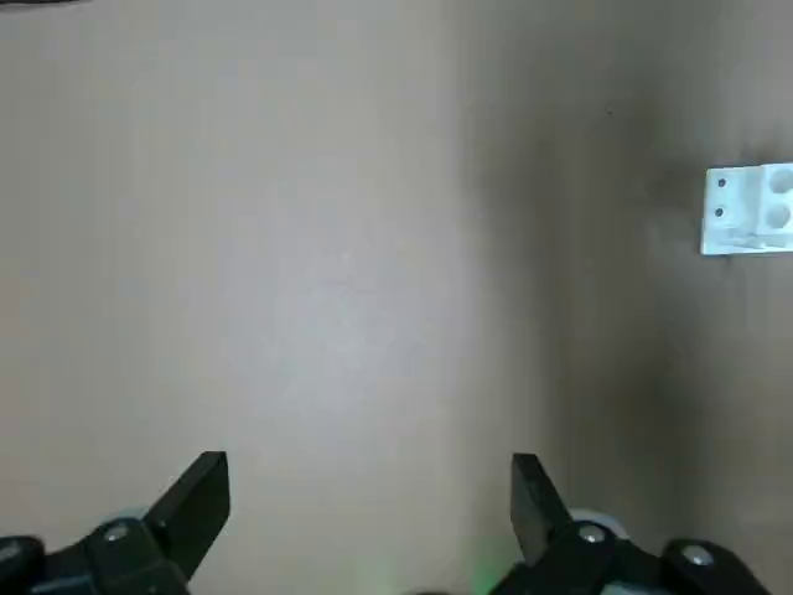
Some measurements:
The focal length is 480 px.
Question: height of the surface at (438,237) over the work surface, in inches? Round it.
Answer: 0 inches

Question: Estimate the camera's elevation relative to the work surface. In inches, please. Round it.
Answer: 23 inches

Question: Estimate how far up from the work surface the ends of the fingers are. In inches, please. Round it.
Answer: 18 inches

